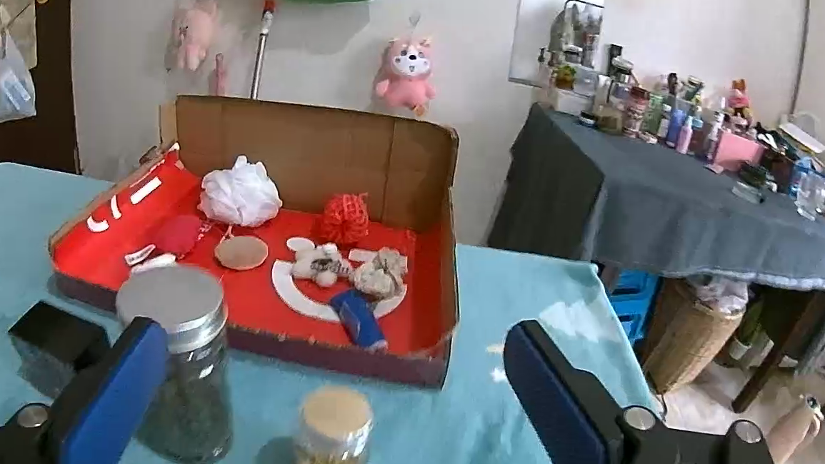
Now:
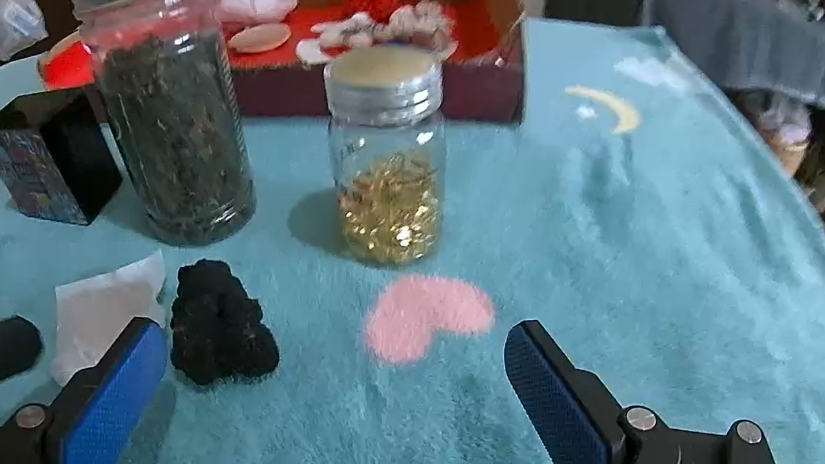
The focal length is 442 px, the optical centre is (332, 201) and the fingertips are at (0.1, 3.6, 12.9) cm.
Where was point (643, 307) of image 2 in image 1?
out of view
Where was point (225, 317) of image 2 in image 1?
out of view
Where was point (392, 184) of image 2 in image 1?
[332, 463]
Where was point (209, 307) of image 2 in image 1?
out of view
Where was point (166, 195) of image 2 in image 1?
[174, 441]
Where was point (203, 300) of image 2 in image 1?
out of view
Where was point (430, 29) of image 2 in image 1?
[385, 290]
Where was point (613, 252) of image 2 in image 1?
out of view
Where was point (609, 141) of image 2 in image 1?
[508, 409]
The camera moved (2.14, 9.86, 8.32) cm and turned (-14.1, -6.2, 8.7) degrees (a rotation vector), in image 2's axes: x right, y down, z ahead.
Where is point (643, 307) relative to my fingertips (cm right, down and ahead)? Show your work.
Same point in image 1: out of view, so can't triangulate
Depth ≈ 14.1 cm
Right of the camera ≈ 12.4 cm
Down from the camera ≈ 4.3 cm
Offset = (right, down, depth) - fingertips = (12.4, 4.3, 14.1) - (0.1, 3.6, 12.9) = (12.3, 0.7, 1.2) cm
Between the fingers? no
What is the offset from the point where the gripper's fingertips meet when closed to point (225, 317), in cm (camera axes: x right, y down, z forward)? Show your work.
Same point in image 1: out of view, so can't triangulate
Depth ≈ 13.3 cm
Right of the camera ≈ -3.4 cm
Down from the camera ≈ 3.7 cm
Offset = (right, down, depth) - fingertips = (-3.4, 3.7, 13.3) - (0.1, 3.6, 12.9) = (-3.5, 0.1, 0.4) cm
Between the fingers? maybe
